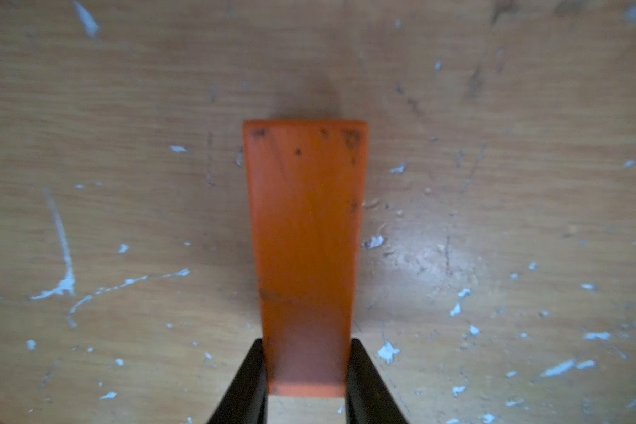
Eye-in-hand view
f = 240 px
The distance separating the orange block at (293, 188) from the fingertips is 66 mm.
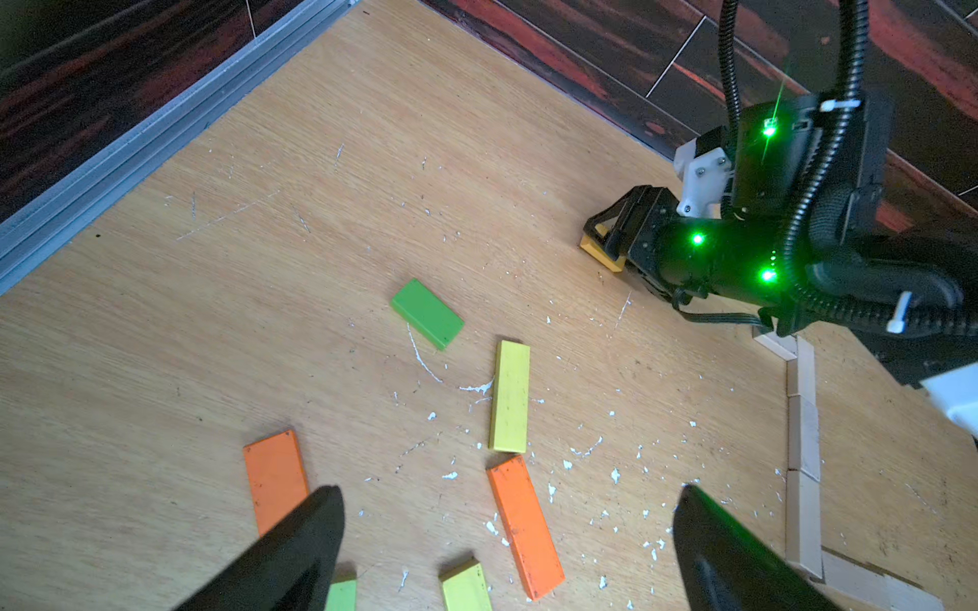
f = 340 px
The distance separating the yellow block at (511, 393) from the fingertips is 202 mm.
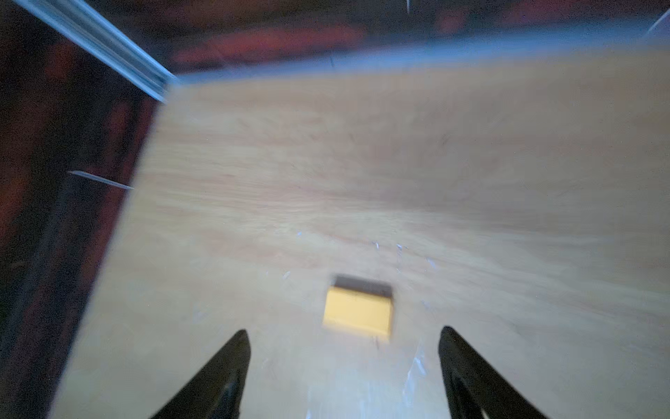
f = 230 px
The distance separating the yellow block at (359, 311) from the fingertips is 133 mm.
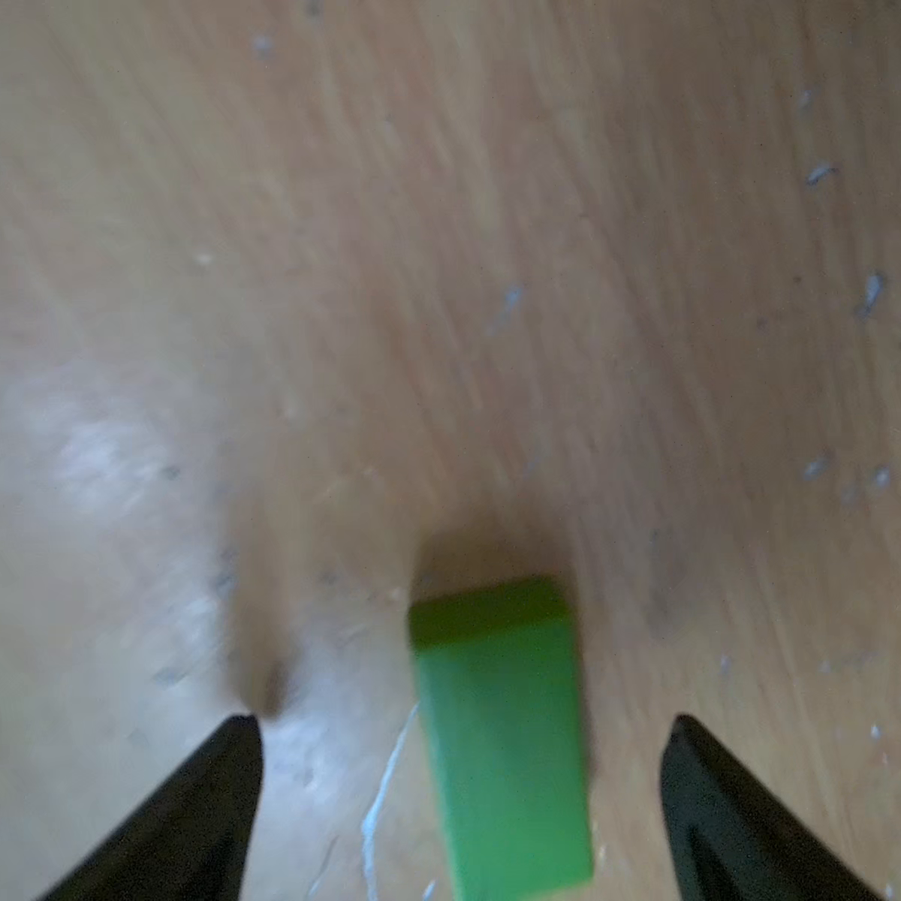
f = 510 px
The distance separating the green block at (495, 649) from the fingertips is 20 mm.
